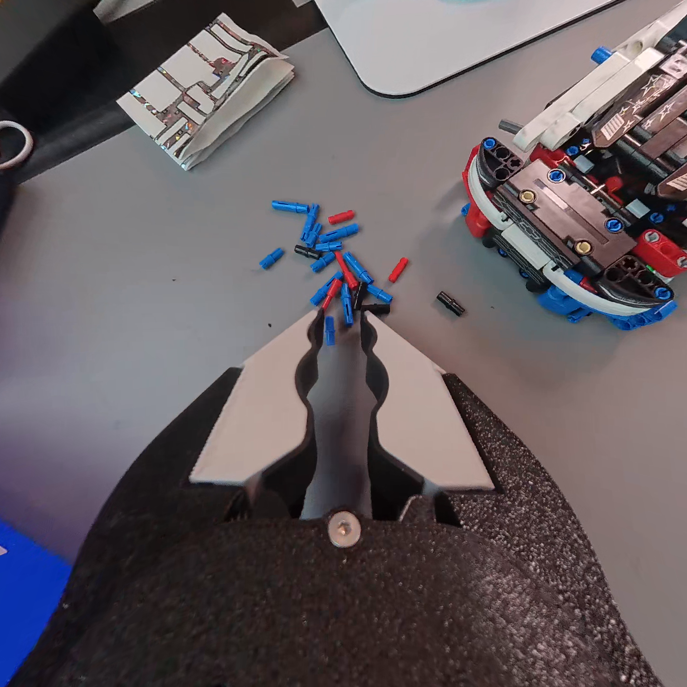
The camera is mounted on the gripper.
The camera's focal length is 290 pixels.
Work out how far the spot at (686, 71) is from the camera's viewpoint. Use metres. Roughly is fine. Answer in a sentence.
Answer:
The camera depth at the spot at (686, 71) is 0.12 m.
Compute the depth of the spot at (511, 631) in camera coordinates. Use metres. Roughly is fine. Answer in a sentence.
Answer:
The spot at (511, 631) is at a depth of 0.04 m.
What's the camera depth reading for the spot at (230, 196) (metres)? Roughly is fine. Answer in a sentence.
Answer:
Looking through the camera, the spot at (230, 196) is about 0.19 m away.
please estimate depth for the spot at (217, 282)
Use metres. Roughly is fine. Answer in a sentence.
Answer:
The spot at (217, 282) has a depth from the camera of 0.18 m.
how about the spot at (20, 224), is it farther than 0.14 m from the camera
Yes or no?
Answer:
Yes
